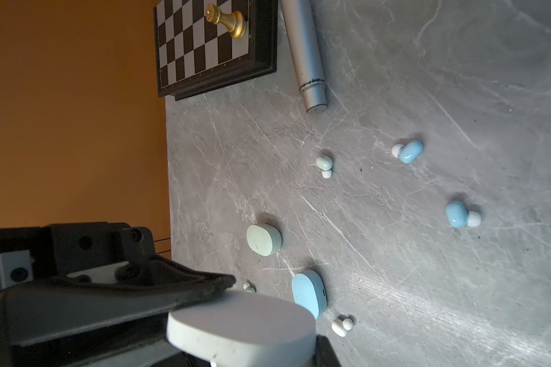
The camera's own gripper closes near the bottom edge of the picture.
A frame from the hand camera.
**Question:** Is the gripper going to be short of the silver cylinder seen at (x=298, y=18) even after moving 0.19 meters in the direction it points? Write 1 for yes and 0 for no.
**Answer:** 1

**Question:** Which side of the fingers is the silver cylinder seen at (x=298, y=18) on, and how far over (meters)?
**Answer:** Right 0.011 meters

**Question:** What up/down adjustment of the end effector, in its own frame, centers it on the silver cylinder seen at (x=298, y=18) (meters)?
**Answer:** Up 0.143 meters

